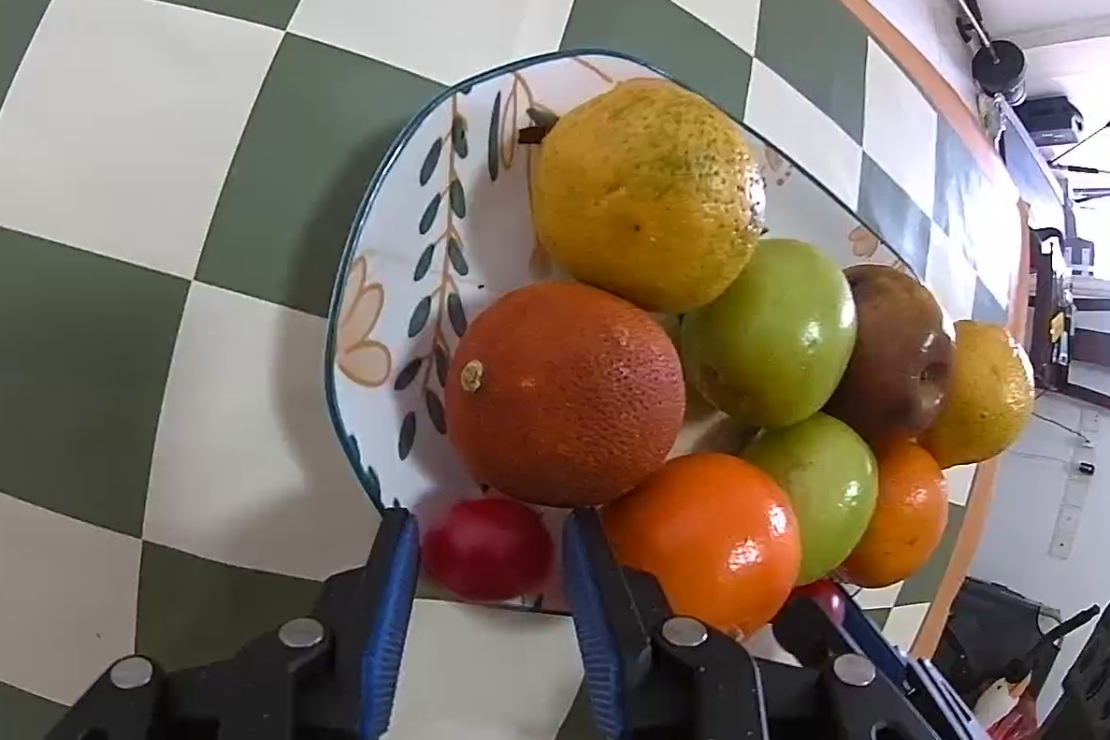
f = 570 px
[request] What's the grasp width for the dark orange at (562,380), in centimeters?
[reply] roughly 5.3 cm
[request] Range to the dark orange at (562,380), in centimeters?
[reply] Around 11.4 cm.
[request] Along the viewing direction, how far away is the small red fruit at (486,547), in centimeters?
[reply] Its depth is about 13.4 cm.
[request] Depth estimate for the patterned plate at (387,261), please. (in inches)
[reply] Looks like 5.3 in.
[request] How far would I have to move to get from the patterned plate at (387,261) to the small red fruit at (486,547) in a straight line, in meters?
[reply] Around 0.073 m.
